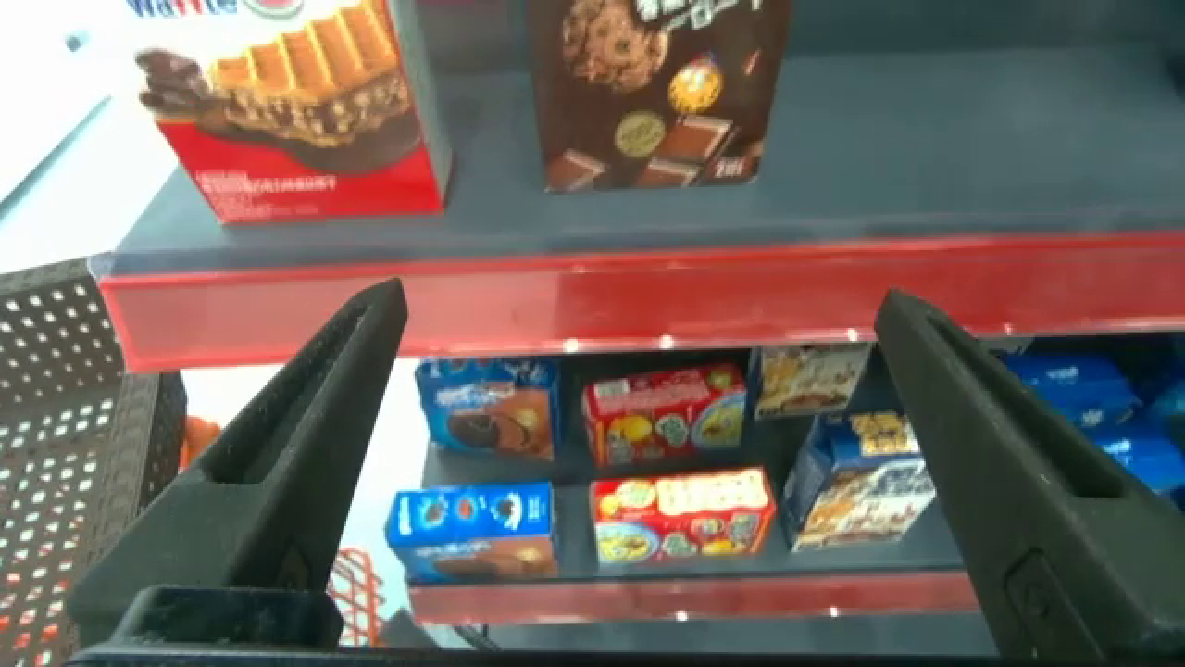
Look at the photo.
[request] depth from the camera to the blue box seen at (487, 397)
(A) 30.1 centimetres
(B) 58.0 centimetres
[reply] B
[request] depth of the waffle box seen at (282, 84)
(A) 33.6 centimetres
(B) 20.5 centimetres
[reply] B
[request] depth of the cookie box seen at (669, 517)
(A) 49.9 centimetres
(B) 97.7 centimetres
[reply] A
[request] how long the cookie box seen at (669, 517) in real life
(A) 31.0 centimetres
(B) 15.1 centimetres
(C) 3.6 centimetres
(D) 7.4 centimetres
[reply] B
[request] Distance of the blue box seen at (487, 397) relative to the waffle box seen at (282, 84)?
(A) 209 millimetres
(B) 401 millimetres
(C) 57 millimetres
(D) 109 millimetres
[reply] B
